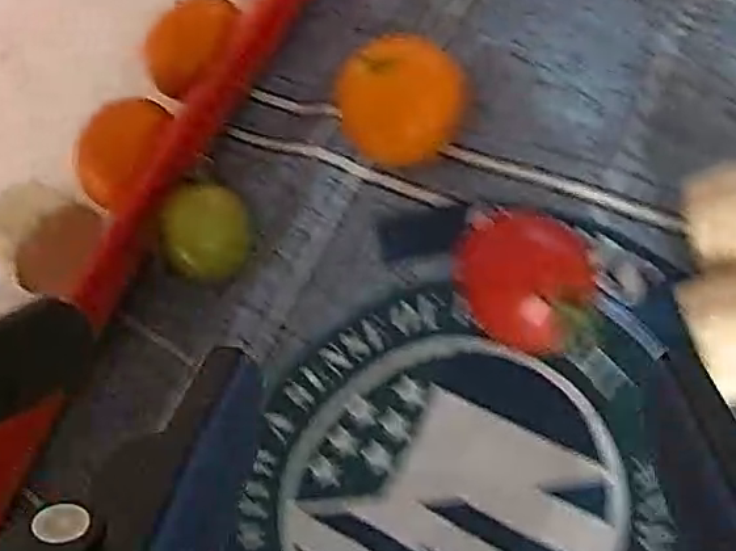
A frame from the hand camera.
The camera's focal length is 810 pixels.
What width must the gripper clear to close on the orange at column 400, row 91? -> roughly 0.035 meters
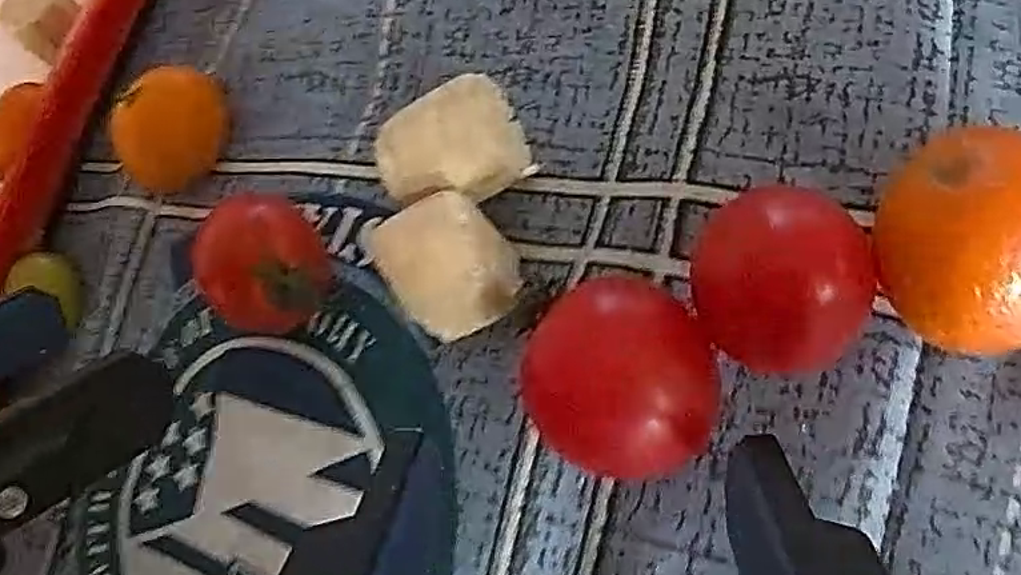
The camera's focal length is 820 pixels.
What width must the gripper clear to close on the small red tomato at column 783, row 272? -> roughly 0.028 meters
